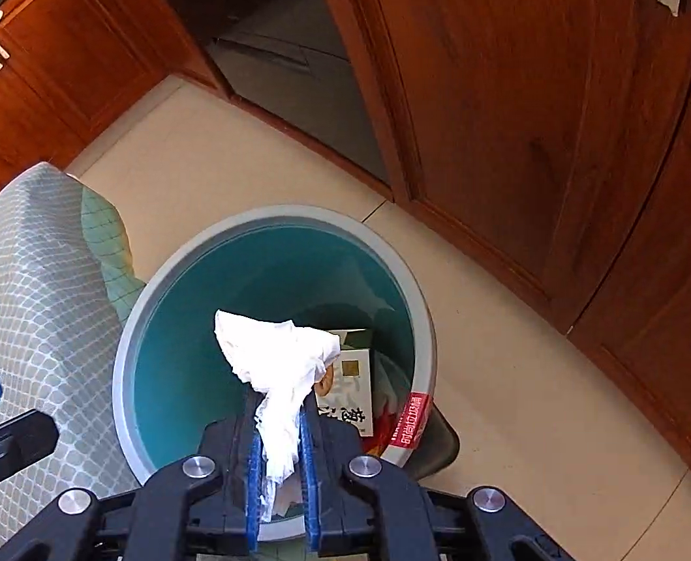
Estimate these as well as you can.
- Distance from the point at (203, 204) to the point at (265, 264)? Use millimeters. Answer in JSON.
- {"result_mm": 714}
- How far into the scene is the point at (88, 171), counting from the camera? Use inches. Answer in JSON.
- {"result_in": 48.4}
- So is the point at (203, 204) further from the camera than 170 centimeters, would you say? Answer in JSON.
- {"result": false}
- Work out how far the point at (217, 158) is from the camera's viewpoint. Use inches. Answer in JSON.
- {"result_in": 40.7}
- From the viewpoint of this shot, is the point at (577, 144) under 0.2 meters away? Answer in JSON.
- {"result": false}
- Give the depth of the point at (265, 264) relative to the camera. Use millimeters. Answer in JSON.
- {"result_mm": 338}
